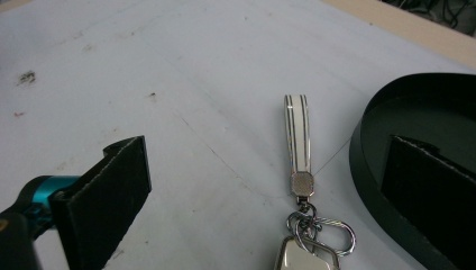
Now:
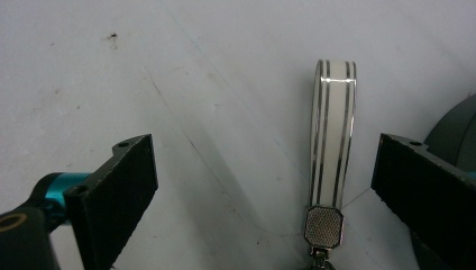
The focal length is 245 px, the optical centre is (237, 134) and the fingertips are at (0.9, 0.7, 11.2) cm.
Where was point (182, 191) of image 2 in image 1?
[209, 179]
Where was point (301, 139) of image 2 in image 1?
[281, 141]
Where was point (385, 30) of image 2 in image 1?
[320, 80]
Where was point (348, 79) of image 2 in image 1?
[302, 104]
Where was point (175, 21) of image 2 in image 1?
[194, 84]
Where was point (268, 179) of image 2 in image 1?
[265, 166]
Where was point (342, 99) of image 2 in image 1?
[301, 115]
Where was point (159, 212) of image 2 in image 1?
[195, 194]
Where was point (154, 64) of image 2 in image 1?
[182, 108]
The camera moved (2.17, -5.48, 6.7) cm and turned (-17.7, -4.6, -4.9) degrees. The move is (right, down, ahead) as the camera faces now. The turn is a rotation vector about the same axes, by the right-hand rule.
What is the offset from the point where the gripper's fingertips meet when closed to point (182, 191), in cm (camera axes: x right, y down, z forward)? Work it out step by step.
In image 1: (209, 179)
Lens distortion: small
Without the rotation = (209, 179) rotated by (17.7, 4.6, 4.9) degrees = (229, 101)
Shift in y = 101 - 191 = -90 px
Pixels from centre = 101 - 134 = -33 px
Depth = (focal length * move down - pixels from centre * move ahead) / shift = (245 * (-5.48) - (-33) * 6.7) / (-90) = (-1342.6 - (-221.1)) / (-90) = -1121.5 / (-90) = 12.5 cm
Right of the camera = (x - centre x) * depth / focal length = (182 - 237) * 12.5 / 245 = -2.8 cm
Down from the camera = (y - centre y) * depth / focal length = (191 - 134) * 12.5 / 245 = 2.9 cm
Offset = (right, down, depth) - fingertips = (-2.8, 2.9, 12.5) - (0.9, 0.7, 11.2) = (-3.7, 2.2, 1.3) cm
Between the fingers? no
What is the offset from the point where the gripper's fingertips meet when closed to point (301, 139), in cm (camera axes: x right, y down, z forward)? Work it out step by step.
In image 1: (281, 141)
Lens distortion: small
Without the rotation = (281, 141) rotated by (17.7, 4.6, 4.9) degrees = (306, 68)
Shift in y = 68 - 139 = -71 px
Pixels from centre = 68 - 134 = -66 px
Depth = (focal length * move down - pixels from centre * move ahead) / shift = (245 * (-5.48) - (-66) * 6.7) / (-71) = (-1342.6 - (-442.2)) / (-71) = -900.4 / (-71) = 12.7 cm
Right of the camera = (x - centre x) * depth / focal length = (301 - 237) * 12.7 / 245 = 3.3 cm
Down from the camera = (y - centre y) * depth / focal length = (139 - 134) * 12.7 / 245 = 0.3 cm
Offset = (right, down, depth) - fingertips = (3.3, 0.3, 12.7) - (0.9, 0.7, 11.2) = (2.4, -0.4, 1.5) cm
Between the fingers? maybe
